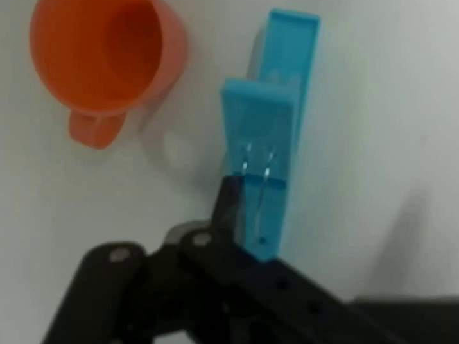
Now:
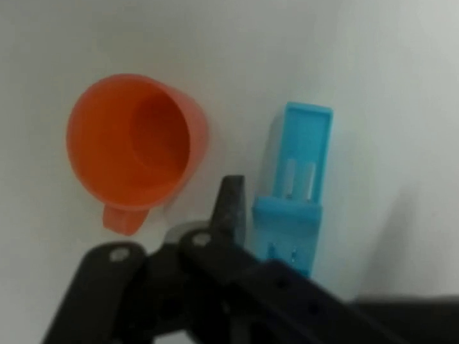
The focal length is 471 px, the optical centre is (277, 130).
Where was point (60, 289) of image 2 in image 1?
[29, 211]
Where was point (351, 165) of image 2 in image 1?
[339, 83]
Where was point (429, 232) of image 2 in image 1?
[418, 157]
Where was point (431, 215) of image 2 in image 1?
[422, 138]
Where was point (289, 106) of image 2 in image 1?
[274, 12]
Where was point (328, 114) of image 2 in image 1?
[315, 21]
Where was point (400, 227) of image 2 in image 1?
[387, 151]
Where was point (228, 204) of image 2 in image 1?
on the gripper
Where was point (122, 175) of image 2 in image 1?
[92, 83]
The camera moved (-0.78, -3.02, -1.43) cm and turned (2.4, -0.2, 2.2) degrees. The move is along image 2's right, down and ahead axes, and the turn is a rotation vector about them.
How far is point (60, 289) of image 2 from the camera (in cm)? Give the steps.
Match in image 1: (29, 211)
Lens distortion: small
With the camera's turn undone = (29, 211) rotated by (-2.4, 0.2, -2.2) degrees = (33, 241)
Disparity in y = 241 − 289 = -48 px
Pixels from centre = 241 − 130 = 111 px
Depth = (focal length × move down − pixels from centre × move ahead) ÷ disparity = (471 × (-3.02) − 111 × (-1.43)) ÷ (-48) = (-1422.42 − (-158.73)) ÷ (-48) = -1263.69 ÷ (-48) = 26.3 cm
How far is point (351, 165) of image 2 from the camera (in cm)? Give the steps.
Match in image 1: (339, 83)
Lens distortion: small
With the camera's turn undone = (339, 83) rotated by (-2.4, 0.2, -2.2) degrees = (339, 100)
Disparity in y = 100 − 165 = -65 px
Pixels from centre = 100 − 130 = -30 px
Depth = (focal length × move down − pixels from centre × move ahead) ÷ disparity = (471 × (-3.02) − (-30) × (-1.43)) ÷ (-65) = (-1422.42 − 42.9) ÷ (-65) = -1465.32 ÷ (-65) = 22.5 cm
